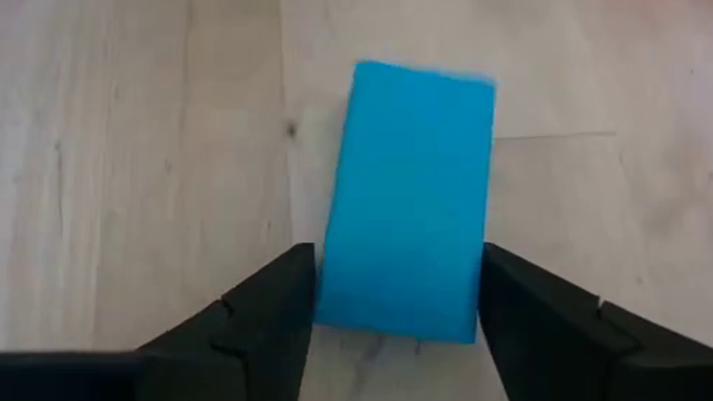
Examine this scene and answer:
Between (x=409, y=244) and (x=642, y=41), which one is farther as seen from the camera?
(x=642, y=41)

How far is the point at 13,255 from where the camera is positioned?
0.106 meters

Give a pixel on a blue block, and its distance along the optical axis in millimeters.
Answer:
(406, 195), 97 millimeters

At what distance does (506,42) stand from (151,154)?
0.105m

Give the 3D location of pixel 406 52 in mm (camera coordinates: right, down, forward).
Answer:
(14, -43, 129)

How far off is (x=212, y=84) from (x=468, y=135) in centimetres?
7.0

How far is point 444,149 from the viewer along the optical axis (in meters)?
0.100

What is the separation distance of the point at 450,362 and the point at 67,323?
8.9 cm

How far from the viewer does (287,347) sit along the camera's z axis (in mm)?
80

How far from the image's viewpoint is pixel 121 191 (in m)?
0.112

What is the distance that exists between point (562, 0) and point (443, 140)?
76 mm

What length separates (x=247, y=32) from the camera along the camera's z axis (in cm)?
12.7

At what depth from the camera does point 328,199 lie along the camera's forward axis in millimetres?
116

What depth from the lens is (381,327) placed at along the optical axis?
9.2 cm

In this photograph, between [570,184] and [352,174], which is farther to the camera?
[570,184]

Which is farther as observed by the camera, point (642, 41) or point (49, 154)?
point (642, 41)

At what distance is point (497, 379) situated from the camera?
10.8 cm

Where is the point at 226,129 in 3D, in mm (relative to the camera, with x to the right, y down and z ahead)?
(-34, -19, 119)
